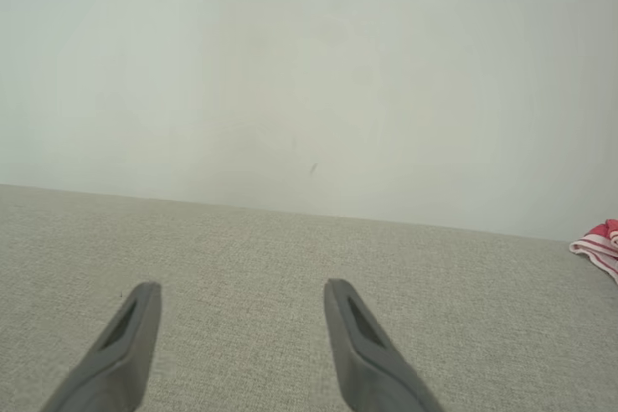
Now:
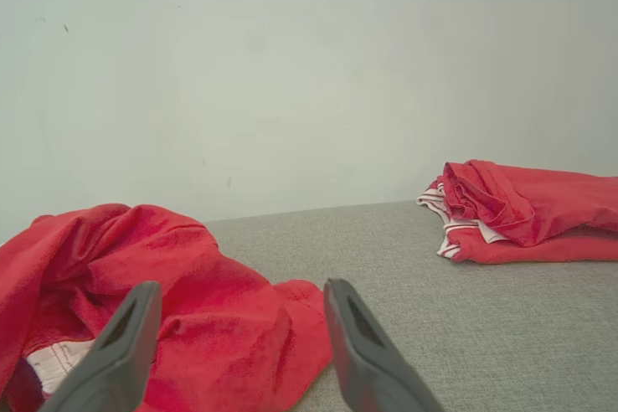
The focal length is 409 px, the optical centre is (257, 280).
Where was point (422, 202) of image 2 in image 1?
[579, 250]
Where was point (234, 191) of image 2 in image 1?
[318, 179]
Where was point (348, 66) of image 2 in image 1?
[505, 50]
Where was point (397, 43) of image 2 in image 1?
[579, 31]
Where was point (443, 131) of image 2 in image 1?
[605, 159]
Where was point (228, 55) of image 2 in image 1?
[352, 10]
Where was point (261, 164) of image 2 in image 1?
[359, 154]
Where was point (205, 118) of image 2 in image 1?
[305, 85]
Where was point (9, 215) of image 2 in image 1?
[63, 156]
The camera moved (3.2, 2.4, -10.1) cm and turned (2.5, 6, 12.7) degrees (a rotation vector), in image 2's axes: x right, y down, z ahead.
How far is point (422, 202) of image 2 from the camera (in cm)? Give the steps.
Match in image 1: (579, 250)
Lens distortion: too large to triangulate
Depth by eye ≈ 44.5 cm
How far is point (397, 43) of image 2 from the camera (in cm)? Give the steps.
Match in image 1: (579, 31)
Lens distortion: too large to triangulate
Depth by eye ≈ 52.5 cm
